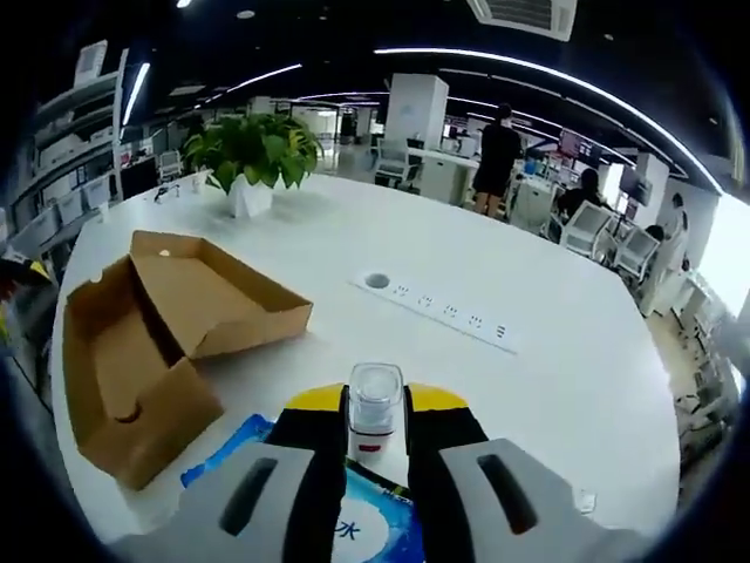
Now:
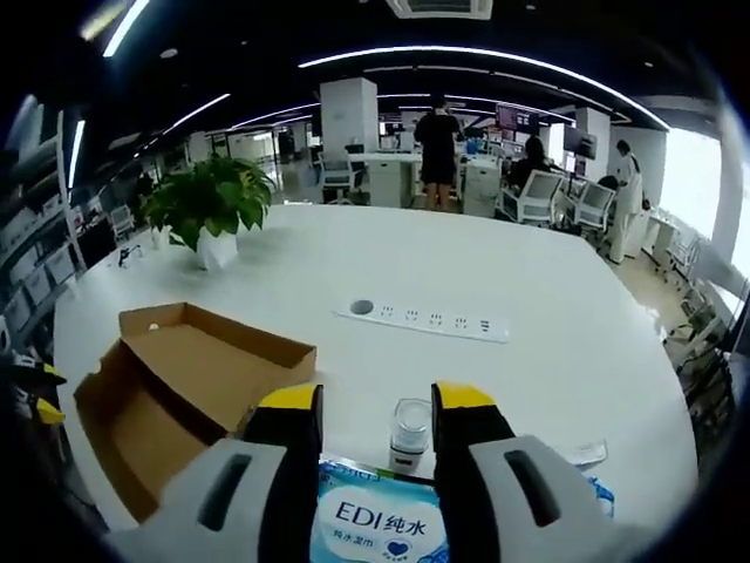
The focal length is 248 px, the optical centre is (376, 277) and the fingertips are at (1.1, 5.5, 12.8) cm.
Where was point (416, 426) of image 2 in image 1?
[378, 395]
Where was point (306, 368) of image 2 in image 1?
[296, 322]
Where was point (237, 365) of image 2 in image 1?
[231, 304]
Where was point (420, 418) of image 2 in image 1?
[383, 387]
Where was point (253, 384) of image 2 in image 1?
[234, 319]
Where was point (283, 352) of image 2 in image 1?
[277, 301]
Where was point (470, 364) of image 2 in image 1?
[473, 366]
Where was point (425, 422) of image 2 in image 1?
[391, 396]
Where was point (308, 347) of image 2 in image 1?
[305, 302]
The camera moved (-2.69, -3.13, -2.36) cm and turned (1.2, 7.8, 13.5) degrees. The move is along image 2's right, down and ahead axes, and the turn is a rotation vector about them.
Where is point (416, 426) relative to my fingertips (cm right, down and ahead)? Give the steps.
Match in image 1: (378, 395)
Lens distortion: too large to triangulate
Depth ≈ 13.8 cm
Right of the camera ≈ 2.6 cm
Down from the camera ≈ 9.7 cm
Offset = (right, down, depth) − fingertips = (2.6, 9.7, 13.8) − (1.1, 5.5, 12.8) = (1.5, 4.2, 1.0) cm
Between the fingers? no
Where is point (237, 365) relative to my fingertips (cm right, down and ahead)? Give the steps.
Match in image 1: (231, 304)
Lens distortion: too large to triangulate
Depth ≈ 28.6 cm
Right of the camera ≈ -19.1 cm
Down from the camera ≈ 12.1 cm
Offset = (right, down, depth) − fingertips = (-19.1, 12.1, 28.6) − (1.1, 5.5, 12.8) = (-20.2, 6.6, 15.8) cm
Between the fingers? no
